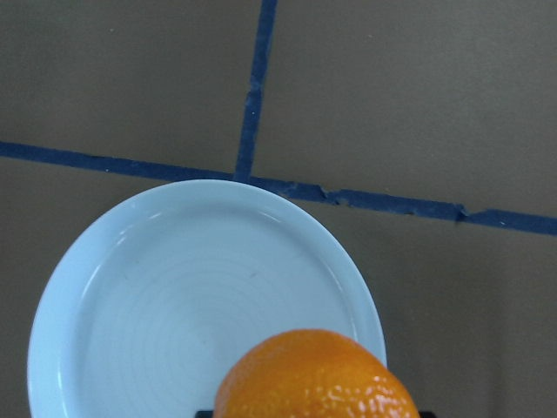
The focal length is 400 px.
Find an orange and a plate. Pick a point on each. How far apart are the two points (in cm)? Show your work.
Orange: at (302, 374), depth ≈ 13.2 cm
Plate: at (197, 269), depth ≈ 23.1 cm
Gap across the image ≈ 5.8 cm
Depth gap = 23.1 − 13.2 = 9.9 cm
Straight-line distance = √(gap across the image² + depth gap²) = √(5.8² + 9.9²) = 11.5 cm
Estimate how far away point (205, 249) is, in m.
0.232
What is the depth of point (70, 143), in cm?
25.7
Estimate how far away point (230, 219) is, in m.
0.231
